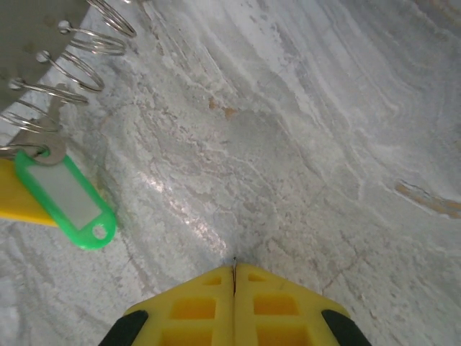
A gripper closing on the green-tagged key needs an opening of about 1.9 cm.
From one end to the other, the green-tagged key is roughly 4.0 cm.
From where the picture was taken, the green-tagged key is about 11.0 cm away.
